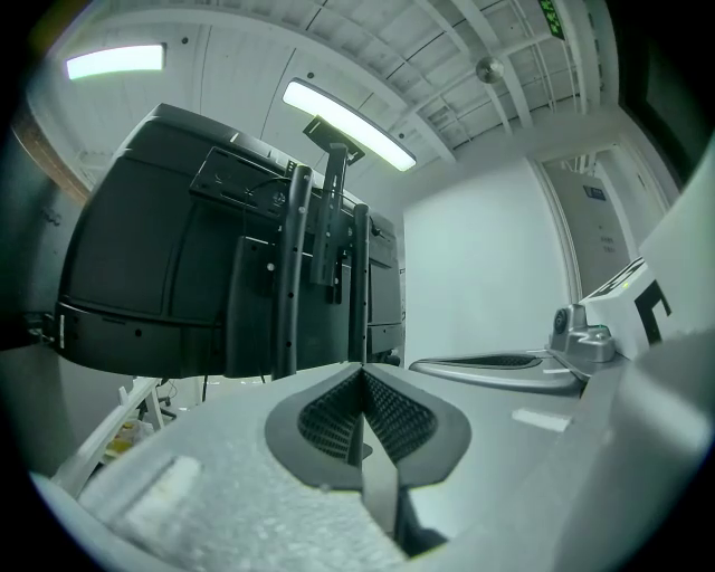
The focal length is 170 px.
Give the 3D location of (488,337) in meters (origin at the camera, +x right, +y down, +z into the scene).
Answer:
(0.968, 0.415, 1.054)

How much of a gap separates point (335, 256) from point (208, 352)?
0.372m

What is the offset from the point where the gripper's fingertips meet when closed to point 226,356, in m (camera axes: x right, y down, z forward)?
(-0.278, 0.097, 0.163)

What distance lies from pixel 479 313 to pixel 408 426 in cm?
141.7

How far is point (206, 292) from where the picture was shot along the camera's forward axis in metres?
0.270

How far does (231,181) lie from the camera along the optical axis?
265mm

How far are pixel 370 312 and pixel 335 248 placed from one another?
0.290 m

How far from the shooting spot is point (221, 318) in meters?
0.284

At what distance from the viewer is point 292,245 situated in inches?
12.43

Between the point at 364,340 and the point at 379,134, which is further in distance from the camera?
the point at 379,134

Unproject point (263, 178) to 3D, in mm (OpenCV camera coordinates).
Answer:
(-219, -238, 316)

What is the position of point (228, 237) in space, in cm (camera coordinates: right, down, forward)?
(-28.9, -10.0, 31.1)

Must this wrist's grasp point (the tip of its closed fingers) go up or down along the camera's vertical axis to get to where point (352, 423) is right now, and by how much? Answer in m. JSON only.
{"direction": "down", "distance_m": 0.037}

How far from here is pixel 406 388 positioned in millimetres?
76

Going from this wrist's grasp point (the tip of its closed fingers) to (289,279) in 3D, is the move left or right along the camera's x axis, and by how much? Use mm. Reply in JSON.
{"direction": "left", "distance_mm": 141}

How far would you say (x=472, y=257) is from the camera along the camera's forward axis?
1239mm

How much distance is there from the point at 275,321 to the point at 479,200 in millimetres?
1698

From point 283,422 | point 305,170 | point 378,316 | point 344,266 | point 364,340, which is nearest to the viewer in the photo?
point 283,422

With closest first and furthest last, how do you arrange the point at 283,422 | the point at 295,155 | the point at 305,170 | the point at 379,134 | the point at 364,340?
the point at 283,422, the point at 305,170, the point at 364,340, the point at 379,134, the point at 295,155

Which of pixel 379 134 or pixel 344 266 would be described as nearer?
pixel 344 266

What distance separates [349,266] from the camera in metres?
0.548

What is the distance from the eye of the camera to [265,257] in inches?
14.15

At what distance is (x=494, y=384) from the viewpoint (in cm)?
6.3

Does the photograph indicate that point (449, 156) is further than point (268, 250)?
Yes

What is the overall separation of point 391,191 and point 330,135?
71.41 inches

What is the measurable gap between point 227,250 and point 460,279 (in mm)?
1511

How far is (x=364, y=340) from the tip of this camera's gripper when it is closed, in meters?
0.347
